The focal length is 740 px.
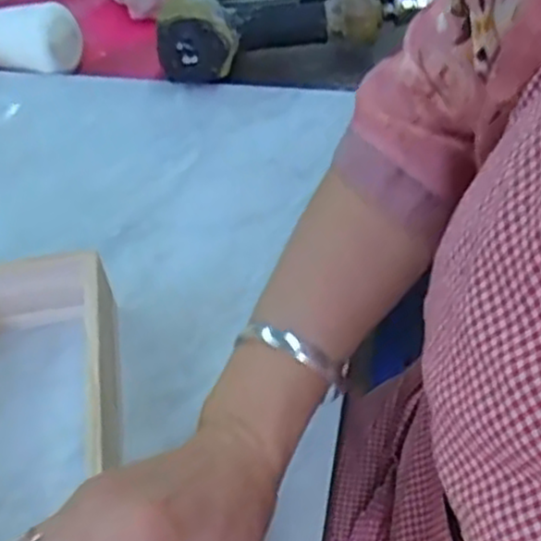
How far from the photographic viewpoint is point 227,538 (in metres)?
0.32

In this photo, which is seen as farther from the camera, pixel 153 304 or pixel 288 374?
pixel 153 304

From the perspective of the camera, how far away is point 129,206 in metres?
0.59

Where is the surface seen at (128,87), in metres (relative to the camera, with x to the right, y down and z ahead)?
(-0.129, -0.164, 0.704)

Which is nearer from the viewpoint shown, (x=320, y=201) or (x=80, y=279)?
(x=320, y=201)

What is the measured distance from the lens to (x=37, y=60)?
72.4 centimetres

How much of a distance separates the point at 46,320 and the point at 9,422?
0.250ft

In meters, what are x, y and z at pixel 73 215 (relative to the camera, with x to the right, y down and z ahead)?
(-0.153, -0.041, 0.587)

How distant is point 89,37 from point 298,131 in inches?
10.89

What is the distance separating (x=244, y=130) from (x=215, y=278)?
16.6cm

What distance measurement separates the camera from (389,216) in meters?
0.37

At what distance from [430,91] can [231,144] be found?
0.29 metres

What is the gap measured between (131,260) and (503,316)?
0.34 metres

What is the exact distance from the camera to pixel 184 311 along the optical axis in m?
0.51

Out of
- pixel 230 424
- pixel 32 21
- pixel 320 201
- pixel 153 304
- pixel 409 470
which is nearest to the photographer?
pixel 230 424

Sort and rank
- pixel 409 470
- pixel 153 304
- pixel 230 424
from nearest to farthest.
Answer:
pixel 230 424, pixel 409 470, pixel 153 304

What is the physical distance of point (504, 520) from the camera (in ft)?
0.72

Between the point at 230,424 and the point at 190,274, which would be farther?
the point at 190,274

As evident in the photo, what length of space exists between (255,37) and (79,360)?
0.35 metres

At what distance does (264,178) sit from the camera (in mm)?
607

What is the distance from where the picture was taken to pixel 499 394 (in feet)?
0.81

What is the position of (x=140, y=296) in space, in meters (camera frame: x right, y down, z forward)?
(-0.091, 0.019, 0.522)

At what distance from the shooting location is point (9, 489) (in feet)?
1.41
